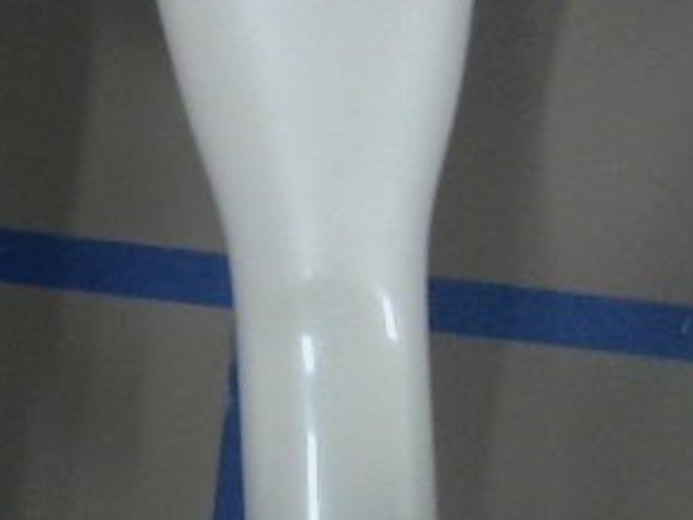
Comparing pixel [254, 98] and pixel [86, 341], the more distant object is pixel [86, 341].
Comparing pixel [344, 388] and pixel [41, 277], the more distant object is pixel [41, 277].
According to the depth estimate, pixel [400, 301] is 5.0 in from the camera.
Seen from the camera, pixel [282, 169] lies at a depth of 4.8 in.
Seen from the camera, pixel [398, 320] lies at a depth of 5.0 in.
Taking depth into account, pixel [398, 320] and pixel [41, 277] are 3.1 in apart.
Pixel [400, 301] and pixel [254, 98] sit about 1.1 in from each other.
